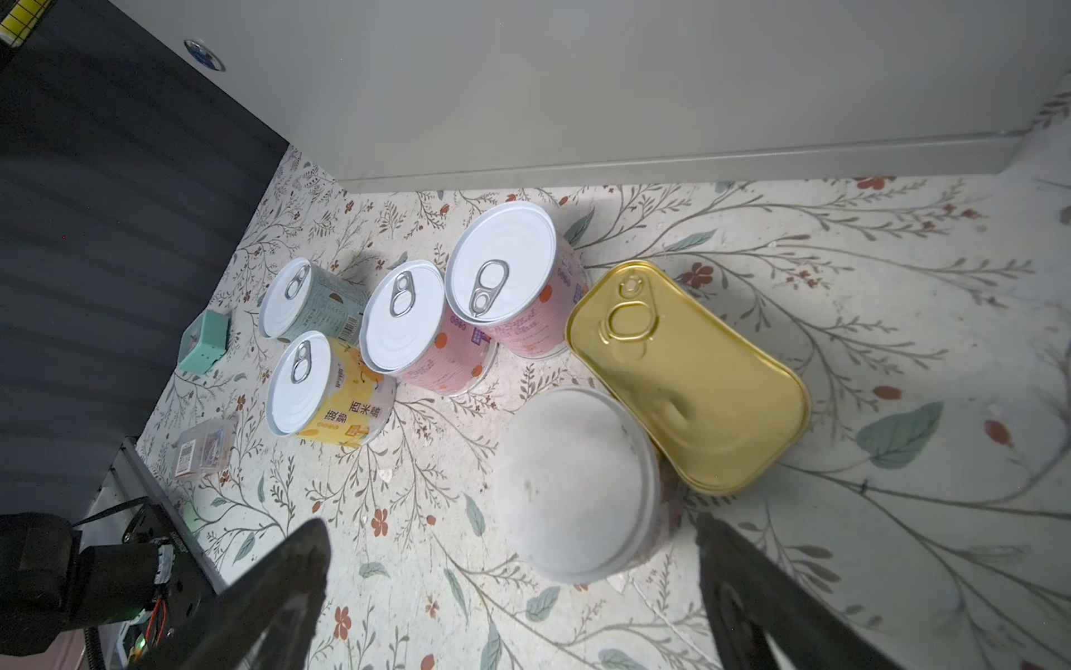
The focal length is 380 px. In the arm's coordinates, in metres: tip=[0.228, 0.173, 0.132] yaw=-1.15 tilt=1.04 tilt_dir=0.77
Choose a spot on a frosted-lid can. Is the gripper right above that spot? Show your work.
Frosted-lid can: pixel (573, 493)
Where the gripper would land: (578, 538)
Error right in the image ≈ -0.001 m
Error up in the image ≈ 0.013 m
Image right, in the arm's axes = (cos(yaw), sin(yaw)) = (cos(-1.15), sin(-1.15)) = (0.408, -0.913)
Image up, in the arm's axes = (-sin(yaw), cos(yaw)) = (0.913, 0.408)
Move = error right · image right + error up · image up = -0.001 · (0.408, -0.913) + 0.013 · (0.913, 0.408) = (0.011, 0.006) m
New position = tip + move = (0.228, 0.173) + (0.011, 0.006) = (0.239, 0.179) m
Length of the move = √(0.011² + 0.006²) = 0.013 m
Lined up (within 0.02 m)? 0.013 < 0.02, so yes
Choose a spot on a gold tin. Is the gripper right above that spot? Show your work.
Gold tin: pixel (689, 377)
Where the gripper would land: (578, 538)
Error right in the image ≈ 0.045 m
Error up in the image ≈ 0.054 m
Image right, in the arm's axes = (cos(yaw), sin(yaw)) = (cos(-1.15), sin(-1.15)) = (0.408, -0.913)
Image up, in the arm's axes = (-sin(yaw), cos(yaw)) = (0.913, 0.408)
Move = error right · image right + error up · image up = 0.045 · (0.408, -0.913) + 0.054 · (0.913, 0.408) = (0.068, -0.019) m
New position = tip + move = (0.228, 0.173) + (0.068, -0.019) = (0.296, 0.154) m
Length of the move = √(0.068² + (-0.019)²) = 0.071 m
Lined up (within 0.02 m)? 0.071 ≥ 0.02, so no
